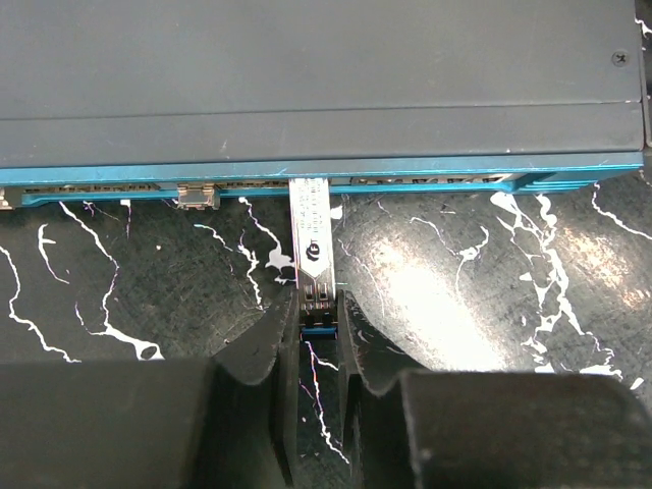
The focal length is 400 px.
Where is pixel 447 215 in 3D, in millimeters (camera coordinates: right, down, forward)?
(50, -14, 167)

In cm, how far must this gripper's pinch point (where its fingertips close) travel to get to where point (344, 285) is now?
1.9

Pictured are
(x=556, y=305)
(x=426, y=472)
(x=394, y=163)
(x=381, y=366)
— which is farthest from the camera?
(x=556, y=305)

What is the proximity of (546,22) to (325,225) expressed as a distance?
97mm

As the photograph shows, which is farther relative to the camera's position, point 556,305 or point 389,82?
point 556,305

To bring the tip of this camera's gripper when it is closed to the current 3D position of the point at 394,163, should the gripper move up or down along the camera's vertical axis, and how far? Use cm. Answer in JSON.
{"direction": "up", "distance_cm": 4.6}

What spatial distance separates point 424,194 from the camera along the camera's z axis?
16.7cm

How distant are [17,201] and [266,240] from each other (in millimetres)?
90

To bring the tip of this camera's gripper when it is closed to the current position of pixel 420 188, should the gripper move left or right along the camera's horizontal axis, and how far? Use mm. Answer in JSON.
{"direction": "right", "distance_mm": 40}

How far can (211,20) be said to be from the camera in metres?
0.128

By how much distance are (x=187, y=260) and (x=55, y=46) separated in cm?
8.6

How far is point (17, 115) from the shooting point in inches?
4.99

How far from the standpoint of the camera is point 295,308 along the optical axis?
0.120 m

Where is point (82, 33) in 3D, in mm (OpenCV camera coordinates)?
(-80, -71, 129)

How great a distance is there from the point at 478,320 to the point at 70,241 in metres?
0.174

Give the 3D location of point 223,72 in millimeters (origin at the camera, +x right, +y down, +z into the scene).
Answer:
(-33, -57, 127)

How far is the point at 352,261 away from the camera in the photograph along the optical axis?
166 millimetres

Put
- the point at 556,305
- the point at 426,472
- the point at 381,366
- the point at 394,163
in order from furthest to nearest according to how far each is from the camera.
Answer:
the point at 556,305 → the point at 394,163 → the point at 381,366 → the point at 426,472

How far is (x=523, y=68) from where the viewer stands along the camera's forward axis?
126 mm

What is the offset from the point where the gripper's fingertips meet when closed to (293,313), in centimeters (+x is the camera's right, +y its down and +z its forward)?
(-0.8, 0.0, -3.1)

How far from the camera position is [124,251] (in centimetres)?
16.7

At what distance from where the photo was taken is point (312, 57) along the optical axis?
5.01 inches

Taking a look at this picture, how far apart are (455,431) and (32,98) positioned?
6.11 inches

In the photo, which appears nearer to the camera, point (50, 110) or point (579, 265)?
point (50, 110)

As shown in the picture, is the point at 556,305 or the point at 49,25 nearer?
the point at 49,25

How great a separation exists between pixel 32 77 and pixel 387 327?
154 mm

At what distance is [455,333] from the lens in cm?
16.3
